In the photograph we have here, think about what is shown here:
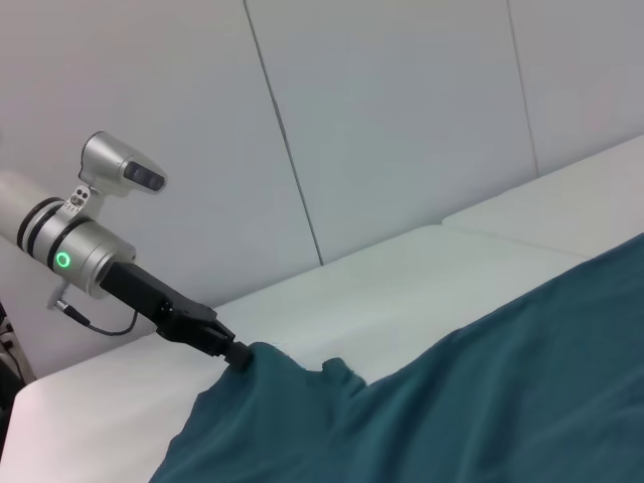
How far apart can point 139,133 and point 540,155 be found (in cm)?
60.4

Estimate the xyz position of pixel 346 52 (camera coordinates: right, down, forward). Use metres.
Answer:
(0.026, -0.259, 0.827)

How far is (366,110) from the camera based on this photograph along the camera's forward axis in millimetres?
852

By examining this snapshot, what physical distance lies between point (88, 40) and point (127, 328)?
1.171 feet

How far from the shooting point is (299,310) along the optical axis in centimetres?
72.1

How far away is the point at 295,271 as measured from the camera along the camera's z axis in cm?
86.0

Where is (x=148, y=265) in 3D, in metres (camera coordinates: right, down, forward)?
(-0.233, 0.027, 0.795)

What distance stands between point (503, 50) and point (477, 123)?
0.361ft

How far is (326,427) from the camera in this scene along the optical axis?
0.444 metres

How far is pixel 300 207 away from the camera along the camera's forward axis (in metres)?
0.847

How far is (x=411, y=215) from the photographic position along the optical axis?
90.5cm

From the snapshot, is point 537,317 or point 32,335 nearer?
point 537,317

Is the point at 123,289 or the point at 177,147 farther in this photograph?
the point at 177,147

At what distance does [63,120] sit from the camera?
0.728 m

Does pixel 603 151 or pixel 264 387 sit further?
pixel 603 151

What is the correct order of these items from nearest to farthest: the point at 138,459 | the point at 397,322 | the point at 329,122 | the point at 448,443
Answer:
the point at 448,443 < the point at 138,459 < the point at 397,322 < the point at 329,122

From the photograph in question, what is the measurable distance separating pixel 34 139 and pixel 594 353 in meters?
0.636

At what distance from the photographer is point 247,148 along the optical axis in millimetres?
807

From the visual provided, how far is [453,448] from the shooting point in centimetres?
38.6

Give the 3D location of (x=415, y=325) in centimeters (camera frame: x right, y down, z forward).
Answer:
(8.5, 7.9, 59.0)

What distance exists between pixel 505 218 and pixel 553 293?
0.908 ft

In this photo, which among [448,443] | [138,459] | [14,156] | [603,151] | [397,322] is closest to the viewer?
[448,443]

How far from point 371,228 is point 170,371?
1.195 feet
